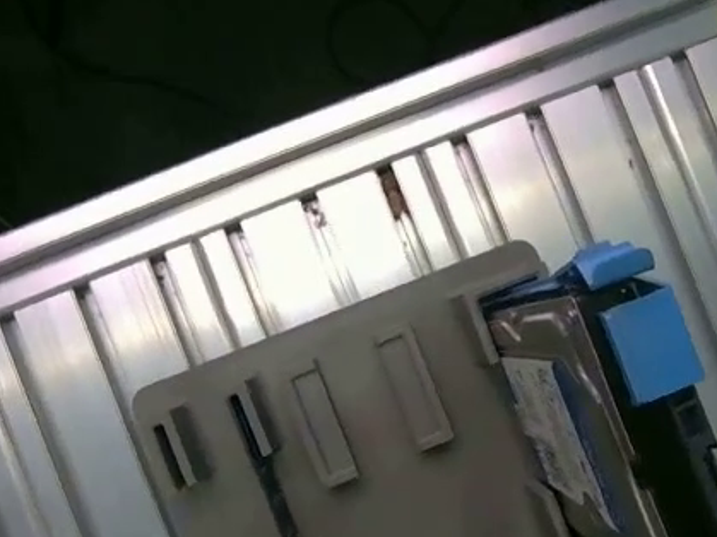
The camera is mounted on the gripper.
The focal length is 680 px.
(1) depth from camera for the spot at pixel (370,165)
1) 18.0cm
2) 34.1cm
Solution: 2)
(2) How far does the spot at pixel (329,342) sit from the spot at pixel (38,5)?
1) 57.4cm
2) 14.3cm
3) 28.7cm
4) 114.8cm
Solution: 4)
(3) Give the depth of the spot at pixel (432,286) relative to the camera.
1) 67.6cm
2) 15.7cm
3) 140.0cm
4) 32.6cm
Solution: 4)
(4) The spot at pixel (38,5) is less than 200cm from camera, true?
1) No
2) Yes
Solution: 2)
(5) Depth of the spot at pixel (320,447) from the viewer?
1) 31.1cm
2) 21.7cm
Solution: 1)
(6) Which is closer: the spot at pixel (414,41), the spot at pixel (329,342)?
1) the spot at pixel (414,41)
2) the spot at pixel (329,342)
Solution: 2)
